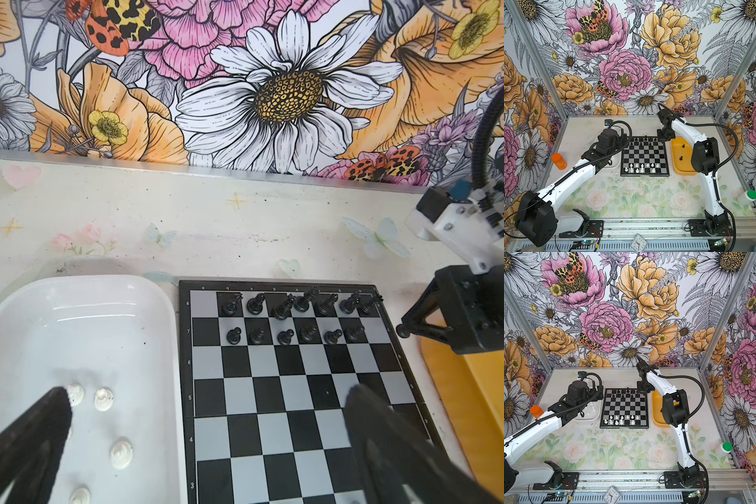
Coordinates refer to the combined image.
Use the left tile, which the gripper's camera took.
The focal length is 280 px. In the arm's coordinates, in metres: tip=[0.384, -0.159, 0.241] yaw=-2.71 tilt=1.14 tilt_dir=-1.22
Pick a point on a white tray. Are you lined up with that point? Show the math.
White tray: pixel (78, 297)
Going straight down, the gripper lands at: (168, 453)
Offset right in the picture ≈ -0.106 m
Offset up in the picture ≈ 0.127 m
Picture right, in the arm's axes = (cos(yaw), sin(yaw)) = (cos(-2.71), sin(-2.71)) = (-0.908, -0.418)
Picture up, in the arm's axes = (-sin(yaw), cos(yaw)) = (0.418, -0.908)
Move = offset right * picture right + offset up * picture up = -0.106 * (-0.908, -0.418) + 0.127 * (0.418, -0.908) = (0.149, -0.071) m
Goal = tip + move = (0.384, -0.159) + (0.149, -0.071) = (0.533, -0.230) m
Distance to move = sqrt(0.149^2 + (-0.071)^2) = 0.165 m
Lined up (within 0.02 m)? 0.165 >= 0.02, so no
